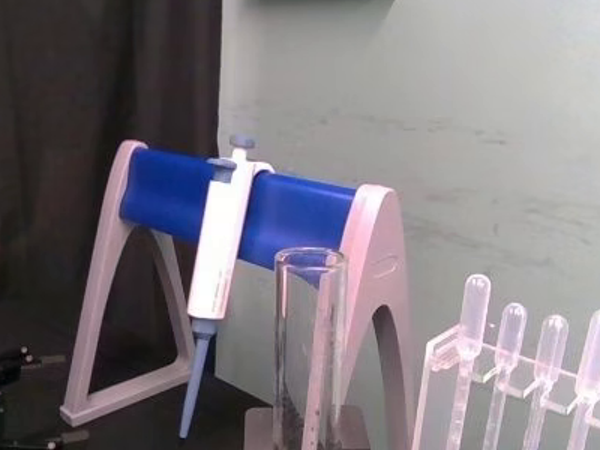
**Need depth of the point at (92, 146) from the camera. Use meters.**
Roughly 0.873m.

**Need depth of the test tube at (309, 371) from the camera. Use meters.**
Roughly 0.131m.

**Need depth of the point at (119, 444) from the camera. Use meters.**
Roughly 0.549m.

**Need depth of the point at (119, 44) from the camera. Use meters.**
Roughly 0.863m.

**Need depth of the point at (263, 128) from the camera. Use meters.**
Roughly 0.970m.

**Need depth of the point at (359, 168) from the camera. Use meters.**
Roughly 0.874m.

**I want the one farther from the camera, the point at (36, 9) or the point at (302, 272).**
The point at (36, 9).

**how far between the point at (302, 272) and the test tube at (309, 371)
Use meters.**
Roughly 0.023m.

